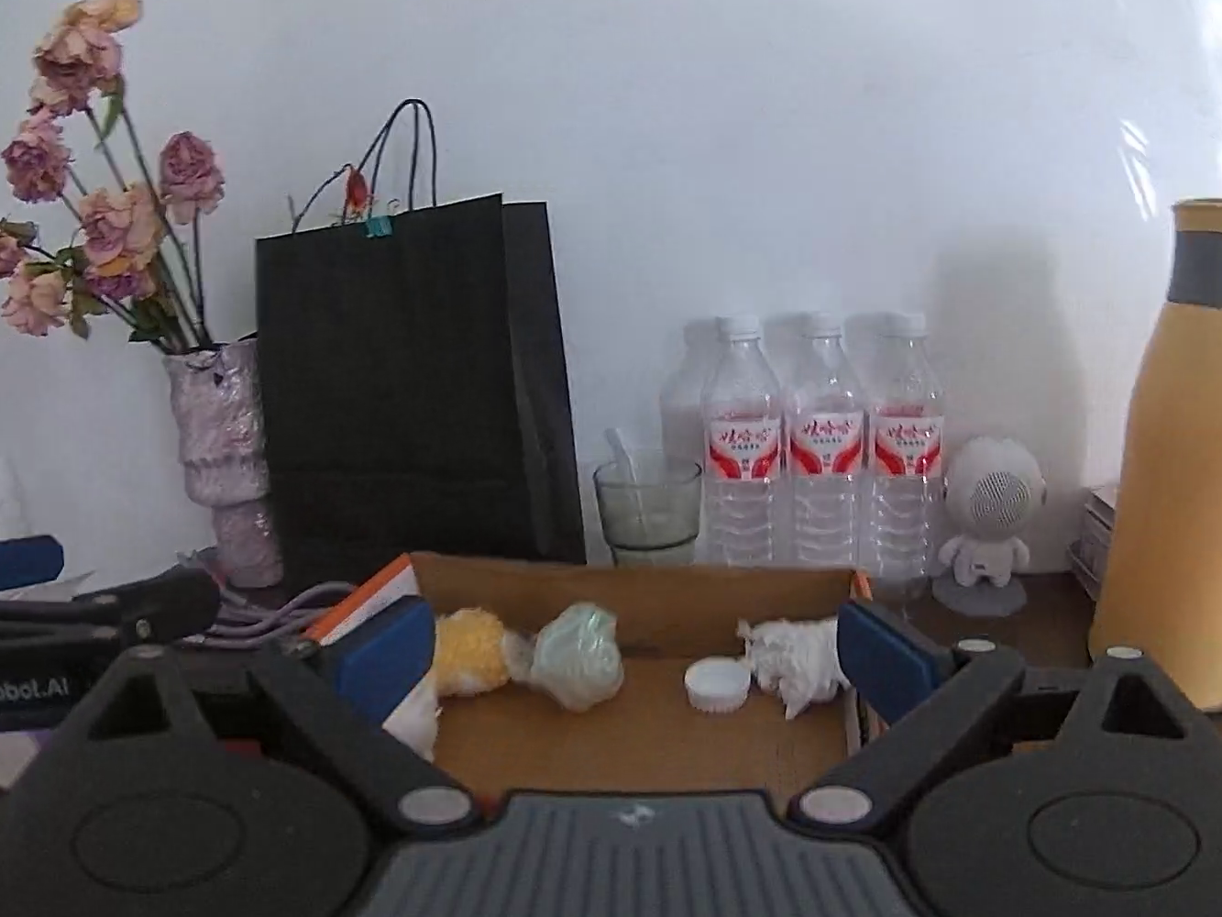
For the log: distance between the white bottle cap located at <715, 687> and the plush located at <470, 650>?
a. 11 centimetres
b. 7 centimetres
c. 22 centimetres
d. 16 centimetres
d
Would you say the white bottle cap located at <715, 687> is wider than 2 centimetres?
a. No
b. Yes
b
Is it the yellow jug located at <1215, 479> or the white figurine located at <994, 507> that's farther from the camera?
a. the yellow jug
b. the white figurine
b
